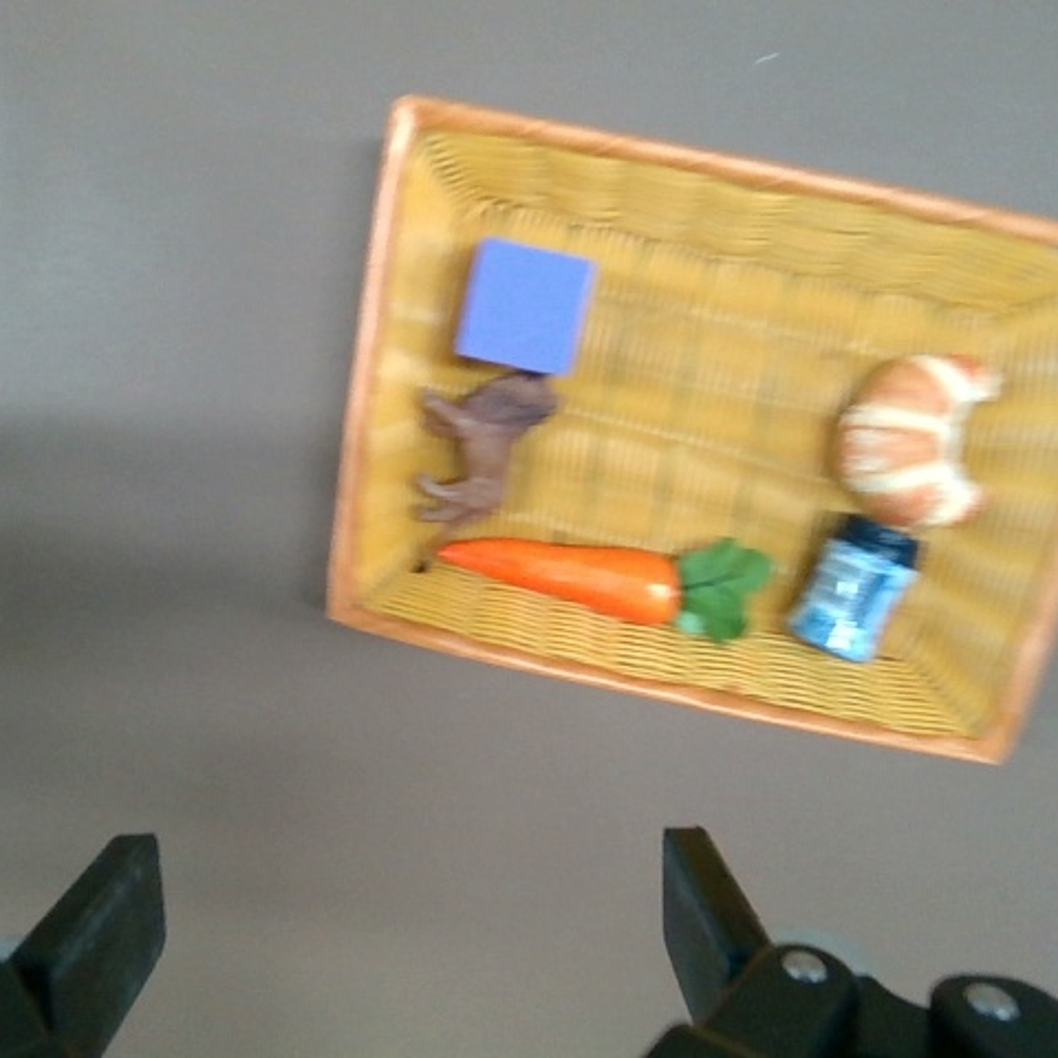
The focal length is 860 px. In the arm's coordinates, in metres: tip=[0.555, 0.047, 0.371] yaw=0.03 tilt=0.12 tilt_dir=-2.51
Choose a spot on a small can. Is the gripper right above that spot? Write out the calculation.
Small can: pixel (867, 567)
Where the gripper would land: (506, 521)
Offset right in the image: about 0.204 m
Offset up in the image: about -0.019 m
Image right, in the arm's axes = (cos(yaw), sin(yaw)) = (cos(0.03), sin(0.03)) = (1.000, 0.030)
Image up, in the arm's axes = (-sin(yaw), cos(yaw)) = (-0.030, 1.000)
Move = offset right * image right + offset up * image up = 0.204 * (1.000, 0.030) + (-0.019) * (-0.030, 1.000) = (0.205, -0.013) m
Goal = tip + move = (0.555, 0.047) + (0.205, -0.013) = (0.760, 0.034) m
Length of the move = sqrt(0.205^2 + (-0.013)^2) = 0.205 m
Lined up (within 0.02 m)? 0.205 >= 0.02, so no
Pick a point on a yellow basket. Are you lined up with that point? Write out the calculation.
Yellow basket: pixel (759, 285)
Where the gripper would land: (506, 521)
Offset right in the image: about 0.147 m
Offset up in the image: about 0.139 m
Image right, in the arm's axes = (cos(yaw), sin(yaw)) = (cos(0.03), sin(0.03)) = (1.000, 0.030)
Image up, in the arm's axes = (-sin(yaw), cos(yaw)) = (-0.030, 1.000)
Move = offset right * image right + offset up * image up = 0.147 * (1.000, 0.030) + 0.139 * (-0.030, 1.000) = (0.143, 0.143) m
Goal = tip + move = (0.555, 0.047) + (0.143, 0.143) = (0.698, 0.190) m
Length of the move = sqrt(0.143^2 + 0.143^2) = 0.202 m
Lined up (within 0.02 m)? 0.202 >= 0.02, so no
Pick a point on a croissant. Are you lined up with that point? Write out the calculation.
Croissant: pixel (900, 468)
Where the gripper would land: (506, 521)
Offset right in the image: about 0.217 m
Offset up in the image: about 0.037 m
Image right, in the arm's axes = (cos(yaw), sin(yaw)) = (cos(0.03), sin(0.03)) = (1.000, 0.030)
Image up, in the arm's axes = (-sin(yaw), cos(yaw)) = (-0.030, 1.000)
Move = offset right * image right + offset up * image up = 0.217 * (1.000, 0.030) + 0.037 * (-0.030, 1.000) = (0.216, 0.044) m
Goal = tip + move = (0.555, 0.047) + (0.216, 0.044) = (0.771, 0.091) m
Length of the move = sqrt(0.216^2 + 0.044^2) = 0.220 m
Lined up (within 0.02 m)? 0.220 >= 0.02, so no
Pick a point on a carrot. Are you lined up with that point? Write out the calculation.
Carrot: pixel (699, 589)
Where the gripper would land: (506, 521)
Offset right in the image: about 0.114 m
Offset up in the image: about -0.035 m
Image right, in the arm's axes = (cos(yaw), sin(yaw)) = (cos(0.03), sin(0.03)) = (1.000, 0.030)
Image up, in the arm's axes = (-sin(yaw), cos(yaw)) = (-0.030, 1.000)
Move = offset right * image right + offset up * image up = 0.114 * (1.000, 0.030) + (-0.035) * (-0.030, 1.000) = (0.115, -0.032) m
Goal = tip + move = (0.555, 0.047) + (0.115, -0.032) = (0.670, 0.015) m
Length of the move = sqrt(0.115^2 + (-0.032)^2) = 0.119 m
Lined up (within 0.02 m)? 0.119 >= 0.02, so no
